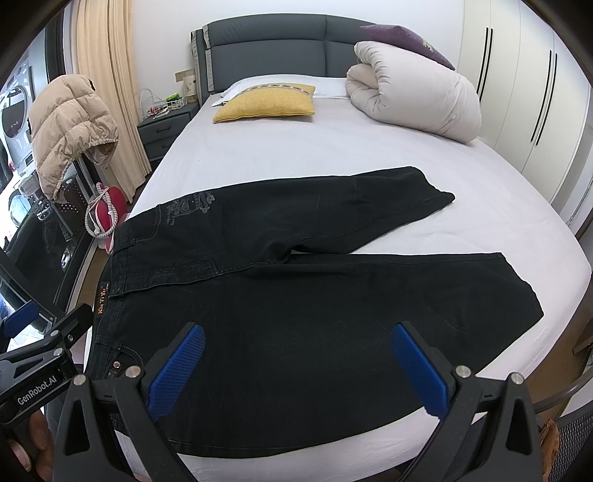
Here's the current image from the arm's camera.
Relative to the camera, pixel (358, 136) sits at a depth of 68 centimetres.
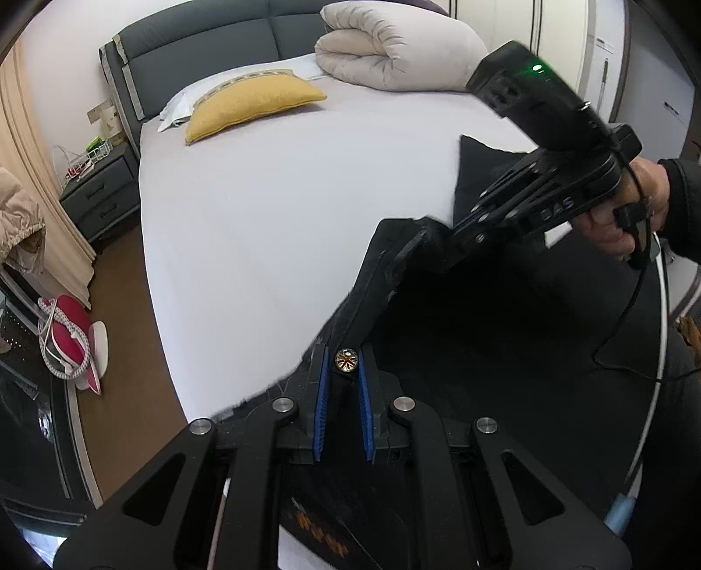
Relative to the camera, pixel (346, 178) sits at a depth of 44 centimetres.
